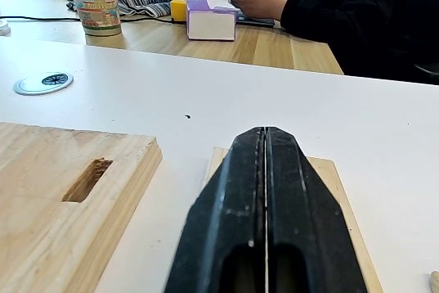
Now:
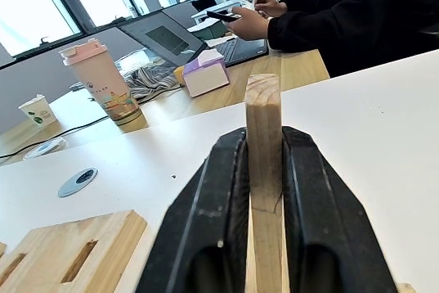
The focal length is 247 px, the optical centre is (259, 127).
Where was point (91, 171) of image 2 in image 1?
[65, 76]
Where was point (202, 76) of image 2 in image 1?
[209, 21]
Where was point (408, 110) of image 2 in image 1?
[422, 128]
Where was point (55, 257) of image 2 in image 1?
[43, 166]
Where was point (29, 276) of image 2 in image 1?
[2, 181]
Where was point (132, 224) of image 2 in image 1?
[152, 154]
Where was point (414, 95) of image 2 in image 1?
[425, 117]
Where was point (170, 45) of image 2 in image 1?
out of view
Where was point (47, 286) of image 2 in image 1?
[39, 200]
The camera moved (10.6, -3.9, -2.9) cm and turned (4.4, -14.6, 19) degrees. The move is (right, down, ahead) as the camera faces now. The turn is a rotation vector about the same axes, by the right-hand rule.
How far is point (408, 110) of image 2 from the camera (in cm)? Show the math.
In image 1: (422, 128)
Lens distortion: small
With the camera's turn undone = (422, 128) rotated by (-4.4, 14.6, -19) degrees = (523, 71)
Disparity in x = 523 - 408 = 115 px
Pixels from centre = 523 - 259 = 264 px
Depth = (focal length × move right - pixels from centre × move ahead) / disparity = (247 × 10.6 - 264 × (-2.9)) / 115 = (2618.2 - (-765.6)) / 115 = 3383.8 / 115 = 29.4 cm
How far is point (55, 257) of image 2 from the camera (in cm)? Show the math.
In image 1: (43, 166)
Lens distortion: small
With the camera's turn undone = (43, 166) rotated by (-4.4, 14.6, -19) degrees = (154, 228)
Disparity in x = 154 - 55 = 99 px
Pixels from centre = 154 - 259 = -105 px
Depth = (focal length × move right - pixels from centre × move ahead) / disparity = (247 × 10.6 - (-105) × (-2.9)) / 99 = (2618.2 - 304.5) / 99 = 2313.7 / 99 = 23.4 cm
